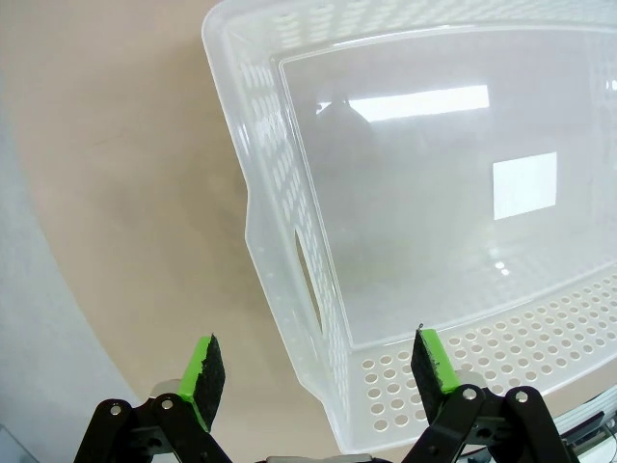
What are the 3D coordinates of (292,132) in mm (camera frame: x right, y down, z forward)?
(-8, -52, 169)

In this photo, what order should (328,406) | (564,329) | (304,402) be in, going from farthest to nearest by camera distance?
(304,402) > (564,329) > (328,406)

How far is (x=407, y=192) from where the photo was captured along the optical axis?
0.18 m

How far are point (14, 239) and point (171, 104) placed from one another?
16.3 centimetres

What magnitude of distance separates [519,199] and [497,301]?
0.07 meters

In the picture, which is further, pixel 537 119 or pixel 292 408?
pixel 292 408

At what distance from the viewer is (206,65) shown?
15.3 centimetres

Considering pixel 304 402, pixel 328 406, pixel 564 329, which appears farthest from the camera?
pixel 304 402

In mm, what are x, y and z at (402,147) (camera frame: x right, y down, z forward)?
(49, -46, 173)

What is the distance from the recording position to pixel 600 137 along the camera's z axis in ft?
0.55

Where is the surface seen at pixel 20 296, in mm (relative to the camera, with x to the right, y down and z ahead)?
(-233, 49, 212)

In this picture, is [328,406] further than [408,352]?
No

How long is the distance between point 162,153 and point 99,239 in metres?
0.07

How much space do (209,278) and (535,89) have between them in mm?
223

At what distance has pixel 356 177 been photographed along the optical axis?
17.9cm

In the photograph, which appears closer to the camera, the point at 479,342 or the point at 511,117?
the point at 511,117

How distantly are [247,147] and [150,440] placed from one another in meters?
0.10

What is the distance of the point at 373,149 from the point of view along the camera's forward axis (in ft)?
0.57

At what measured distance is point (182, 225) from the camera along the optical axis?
189mm

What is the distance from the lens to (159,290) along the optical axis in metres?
0.21

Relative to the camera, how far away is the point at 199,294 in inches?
8.20

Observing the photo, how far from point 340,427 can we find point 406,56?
18.6 cm

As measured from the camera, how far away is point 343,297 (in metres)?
0.21
